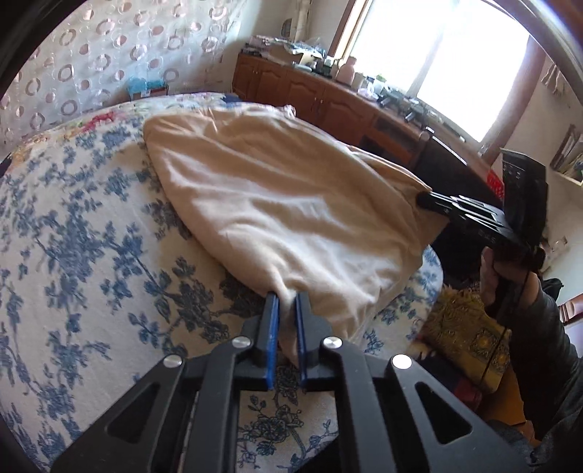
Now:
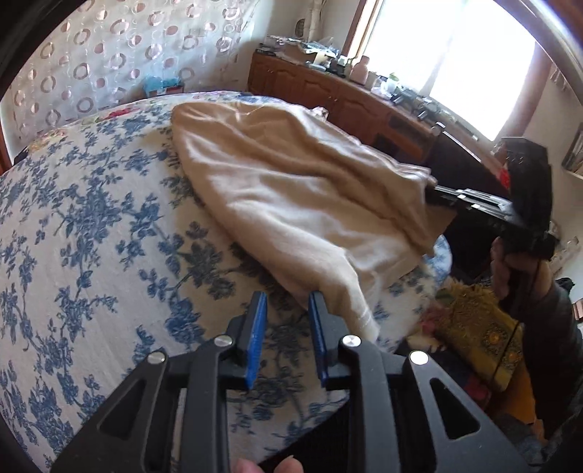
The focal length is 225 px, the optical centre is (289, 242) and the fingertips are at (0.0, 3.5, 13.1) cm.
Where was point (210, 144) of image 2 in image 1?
[192, 162]
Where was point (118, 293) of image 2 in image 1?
[110, 338]
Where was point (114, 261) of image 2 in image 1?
[101, 303]
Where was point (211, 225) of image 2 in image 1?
[198, 260]
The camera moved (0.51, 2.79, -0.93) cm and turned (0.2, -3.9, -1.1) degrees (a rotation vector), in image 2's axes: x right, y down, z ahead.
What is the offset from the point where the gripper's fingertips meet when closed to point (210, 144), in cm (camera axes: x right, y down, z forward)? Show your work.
In image 1: (192, 162)
Lens distortion: too large to triangulate
Estimated depth ≈ 23.1 cm
Right of the camera ≈ -9.1 cm
Down from the camera ≈ -11.3 cm
Offset = (right, down, depth) - fingertips = (-9.1, -11.3, 23.1) - (0.0, 3.5, 13.1) = (-9.1, -14.8, 10.0) cm
Would the fingertips close on that exact spot? no
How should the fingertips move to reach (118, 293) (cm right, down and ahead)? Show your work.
In image 1: (110, 338)
Lens distortion: too large to triangulate
Estimated depth ≈ 12.1 cm
Right of the camera ≈ -12.0 cm
Down from the camera ≈ 3.6 cm
Offset = (right, down, depth) - fingertips = (-12.0, 3.6, 12.1) - (0.0, 3.5, 13.1) = (-12.0, 0.1, -1.0) cm
Would the fingertips close on that exact spot? no
